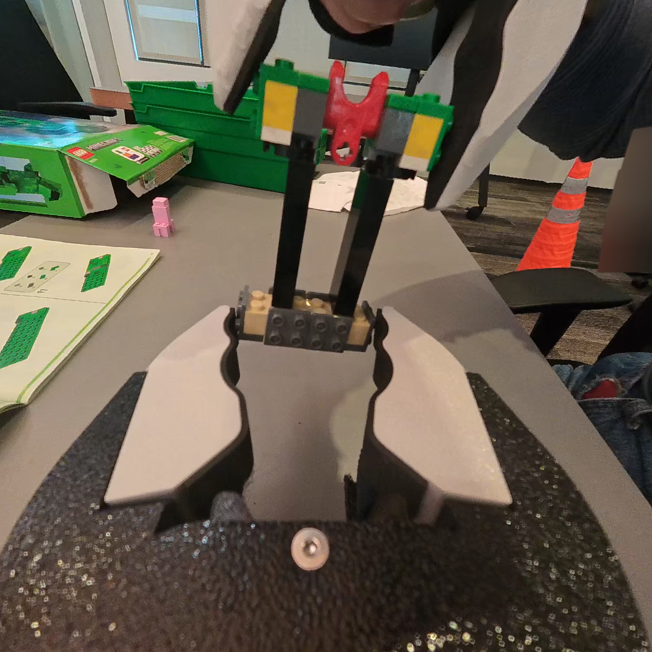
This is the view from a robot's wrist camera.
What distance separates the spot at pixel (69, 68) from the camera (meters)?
About 3.00 meters.

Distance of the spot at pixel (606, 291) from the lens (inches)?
Roughly 20 inches.

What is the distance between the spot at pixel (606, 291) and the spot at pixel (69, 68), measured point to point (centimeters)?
Around 463 centimeters, point to point.

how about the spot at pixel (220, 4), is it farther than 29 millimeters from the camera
yes

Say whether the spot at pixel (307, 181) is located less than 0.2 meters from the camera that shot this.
yes

